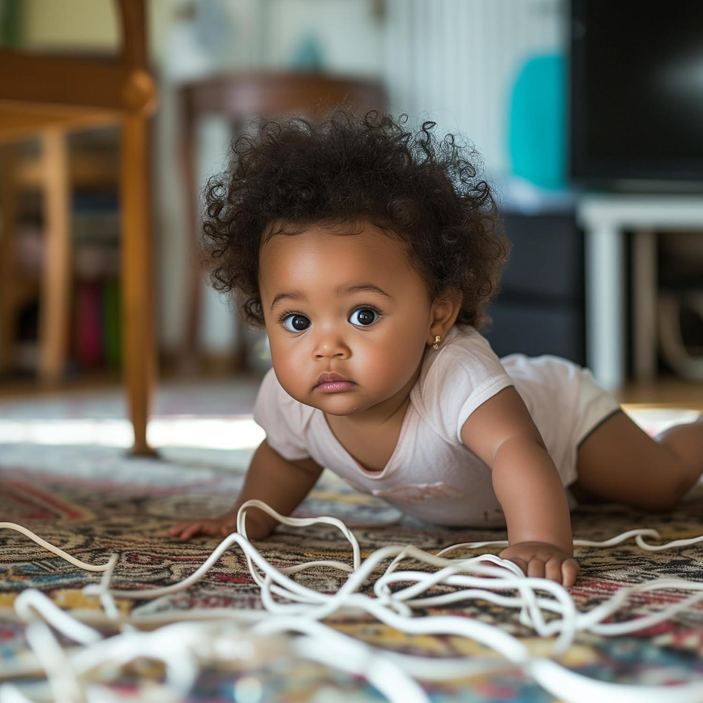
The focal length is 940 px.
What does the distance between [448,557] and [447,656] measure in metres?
0.25

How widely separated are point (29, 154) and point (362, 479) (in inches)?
109

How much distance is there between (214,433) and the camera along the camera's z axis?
1.61 m

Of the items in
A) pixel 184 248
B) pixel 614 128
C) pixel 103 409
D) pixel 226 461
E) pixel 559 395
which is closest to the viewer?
pixel 559 395

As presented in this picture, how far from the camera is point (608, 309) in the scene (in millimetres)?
2158

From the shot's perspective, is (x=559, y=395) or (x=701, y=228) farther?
(x=701, y=228)

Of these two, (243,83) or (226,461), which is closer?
(226,461)

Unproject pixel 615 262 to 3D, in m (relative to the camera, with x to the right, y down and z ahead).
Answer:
(0.61, -0.20, 2.17)

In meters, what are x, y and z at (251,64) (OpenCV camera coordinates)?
(-0.32, -0.93, 3.04)

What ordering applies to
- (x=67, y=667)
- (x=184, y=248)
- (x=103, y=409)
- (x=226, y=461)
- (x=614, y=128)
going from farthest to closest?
(x=184, y=248), (x=614, y=128), (x=103, y=409), (x=226, y=461), (x=67, y=667)

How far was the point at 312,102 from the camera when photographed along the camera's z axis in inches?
98.0

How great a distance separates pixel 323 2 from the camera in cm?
305

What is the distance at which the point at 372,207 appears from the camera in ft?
2.32

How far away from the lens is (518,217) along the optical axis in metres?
2.13

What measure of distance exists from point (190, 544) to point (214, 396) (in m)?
1.52

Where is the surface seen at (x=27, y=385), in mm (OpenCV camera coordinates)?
(-883, 91, 2570)

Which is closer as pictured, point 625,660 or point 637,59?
point 625,660

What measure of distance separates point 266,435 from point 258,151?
261mm

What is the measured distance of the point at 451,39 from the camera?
3.09m

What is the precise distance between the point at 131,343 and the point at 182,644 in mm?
969

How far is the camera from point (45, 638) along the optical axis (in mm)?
423

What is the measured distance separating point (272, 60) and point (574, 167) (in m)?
1.18

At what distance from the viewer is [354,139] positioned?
0.75 metres
